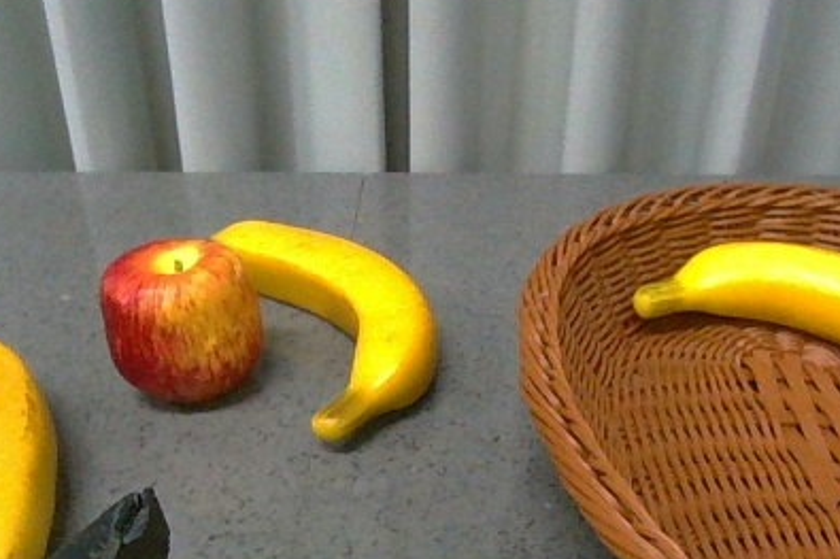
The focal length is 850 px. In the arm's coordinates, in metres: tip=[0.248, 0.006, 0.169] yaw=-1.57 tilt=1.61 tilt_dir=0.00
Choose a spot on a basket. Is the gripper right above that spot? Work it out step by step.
Basket: pixel (690, 502)
Spot straight below the gripper: below the image
Gap right in the image ≈ 0.090 m
Gap up in the image ≈ 0.164 m
Image right, in the arm's axes = (cos(yaw), sin(yaw)) = (cos(-1.57), sin(-1.57)) = (0.001, -1.000)
Image up, in the arm's axes = (-sin(yaw), cos(yaw)) = (1.000, 0.001)
Move = gap right × image right + gap up × image up = 0.090 × (0.001, -1.000) + 0.164 × (1.000, 0.001) = (0.164, -0.090) m
Goal = tip + move = (0.248, 0.006) + (0.164, -0.090) = (0.412, -0.084) m
Distance to move = √(0.164² + (-0.090)²) = 0.187 m
Lined up (within 0.02 m)? 0.187 ≥ 0.02, so no
